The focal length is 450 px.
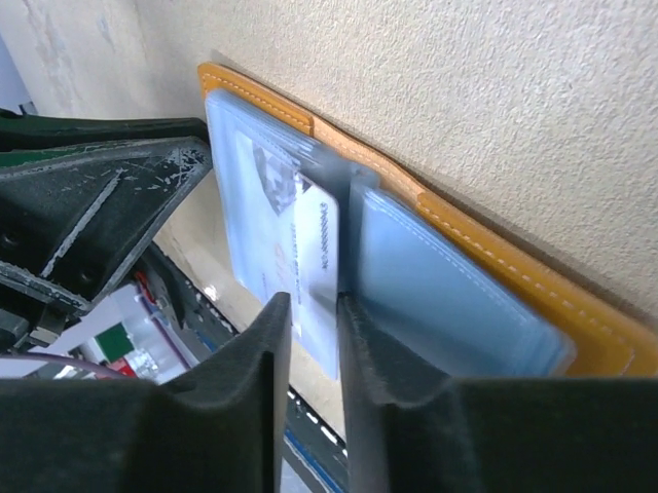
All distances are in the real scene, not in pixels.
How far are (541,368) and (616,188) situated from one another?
0.128ft

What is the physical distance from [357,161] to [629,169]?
0.065 meters

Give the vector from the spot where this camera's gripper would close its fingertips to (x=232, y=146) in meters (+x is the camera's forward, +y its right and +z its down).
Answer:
(0.004, -0.028, -0.052)

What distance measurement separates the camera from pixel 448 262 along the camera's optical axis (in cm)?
10.4

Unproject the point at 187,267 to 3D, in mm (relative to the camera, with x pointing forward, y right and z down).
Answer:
(333, -106, 16)

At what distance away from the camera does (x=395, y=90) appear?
10.6cm

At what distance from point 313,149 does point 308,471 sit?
0.262 meters

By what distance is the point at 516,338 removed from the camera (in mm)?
96

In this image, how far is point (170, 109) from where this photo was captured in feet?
0.704

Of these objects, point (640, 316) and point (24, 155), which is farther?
point (24, 155)

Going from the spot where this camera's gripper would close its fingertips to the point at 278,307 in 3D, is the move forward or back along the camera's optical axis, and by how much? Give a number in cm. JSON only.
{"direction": "back", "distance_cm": 2.4}

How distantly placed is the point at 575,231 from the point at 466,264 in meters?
0.023

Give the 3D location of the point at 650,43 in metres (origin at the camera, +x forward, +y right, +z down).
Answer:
(0.067, 0.047, -0.030)

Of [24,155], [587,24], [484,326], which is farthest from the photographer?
[24,155]

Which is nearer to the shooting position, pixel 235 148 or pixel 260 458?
pixel 260 458

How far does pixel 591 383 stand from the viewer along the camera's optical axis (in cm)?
3.4

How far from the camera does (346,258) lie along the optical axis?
0.136 m

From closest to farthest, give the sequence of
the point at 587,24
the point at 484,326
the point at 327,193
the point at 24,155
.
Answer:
the point at 587,24
the point at 484,326
the point at 327,193
the point at 24,155

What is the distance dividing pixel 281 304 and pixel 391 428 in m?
0.078

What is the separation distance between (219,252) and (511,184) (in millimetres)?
194

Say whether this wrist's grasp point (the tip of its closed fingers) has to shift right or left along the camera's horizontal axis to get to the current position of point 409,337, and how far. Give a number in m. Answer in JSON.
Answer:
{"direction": "right", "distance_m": 0.028}

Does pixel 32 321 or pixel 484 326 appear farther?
pixel 32 321

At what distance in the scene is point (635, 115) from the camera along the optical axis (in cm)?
7.2

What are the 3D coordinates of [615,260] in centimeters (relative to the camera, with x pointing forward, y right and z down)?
(8.6, 5.5, 0.3)

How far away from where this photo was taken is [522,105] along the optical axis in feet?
0.280

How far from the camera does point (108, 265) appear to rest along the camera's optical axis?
182 mm

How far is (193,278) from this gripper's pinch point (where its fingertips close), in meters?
0.213
